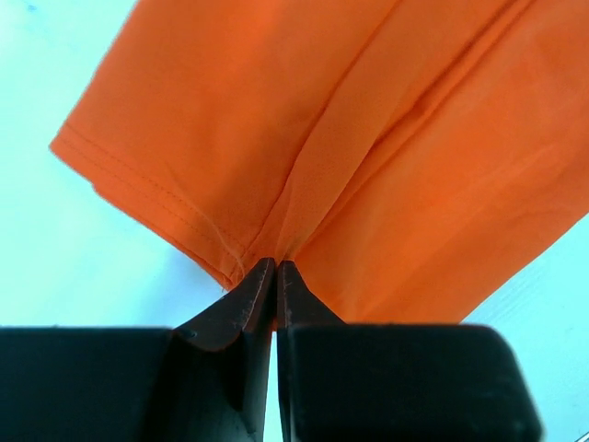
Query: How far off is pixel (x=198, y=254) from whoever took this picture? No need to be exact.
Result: Approx. 0.18 m.
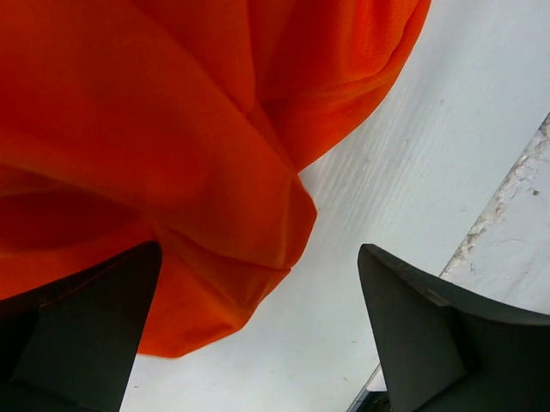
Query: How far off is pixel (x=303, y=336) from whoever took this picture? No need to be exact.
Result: Approx. 0.24 m.
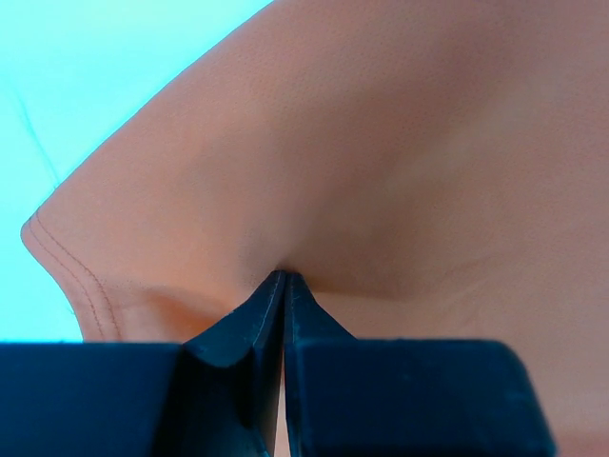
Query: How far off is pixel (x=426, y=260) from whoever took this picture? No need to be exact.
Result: Approx. 0.14 m.
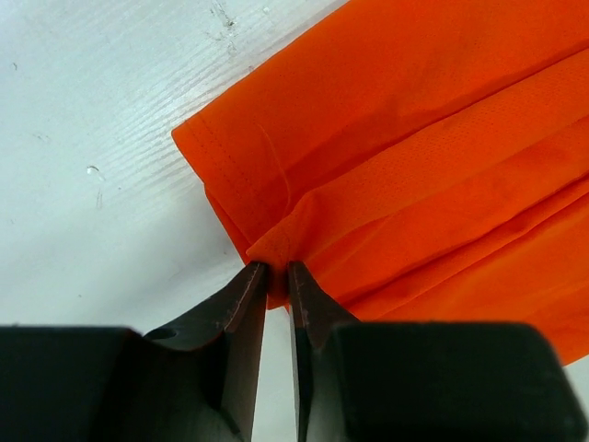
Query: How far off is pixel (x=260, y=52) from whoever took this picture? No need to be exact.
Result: Approx. 0.17 m.
